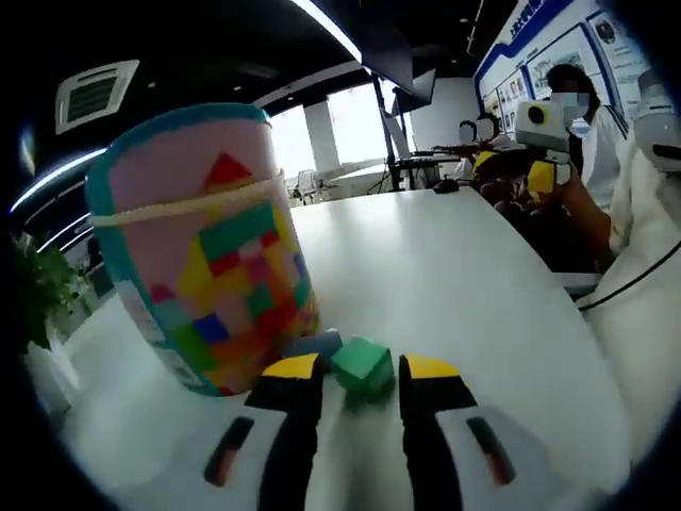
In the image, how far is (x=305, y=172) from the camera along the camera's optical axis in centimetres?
425.3

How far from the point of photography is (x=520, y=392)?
0.10 m

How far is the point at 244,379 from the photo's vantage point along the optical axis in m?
0.14

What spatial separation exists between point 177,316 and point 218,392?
3.02 inches

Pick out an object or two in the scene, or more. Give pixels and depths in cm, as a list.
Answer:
- green block [362,365]: 12.2 cm
- table [447,266]: 26.0 cm
- bucket [202,250]: 10.7 cm
- blue block [314,344]: 14.7 cm

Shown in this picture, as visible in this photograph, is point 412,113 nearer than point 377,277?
No

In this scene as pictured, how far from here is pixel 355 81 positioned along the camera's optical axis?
366.8 cm

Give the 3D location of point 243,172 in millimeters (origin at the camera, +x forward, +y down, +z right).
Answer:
(119, -53, -70)

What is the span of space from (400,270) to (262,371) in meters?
0.20

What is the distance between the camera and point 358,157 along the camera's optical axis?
4.49 meters

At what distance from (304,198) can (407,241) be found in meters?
4.42

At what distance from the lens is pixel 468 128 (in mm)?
2011

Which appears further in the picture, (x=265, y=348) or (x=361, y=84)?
(x=361, y=84)

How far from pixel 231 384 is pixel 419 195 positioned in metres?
0.68

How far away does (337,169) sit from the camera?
4.58m

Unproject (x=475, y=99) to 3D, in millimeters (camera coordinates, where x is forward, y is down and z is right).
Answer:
(3157, -3180, 2387)

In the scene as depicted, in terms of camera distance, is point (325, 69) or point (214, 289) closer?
point (214, 289)

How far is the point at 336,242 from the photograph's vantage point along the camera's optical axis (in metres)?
0.42
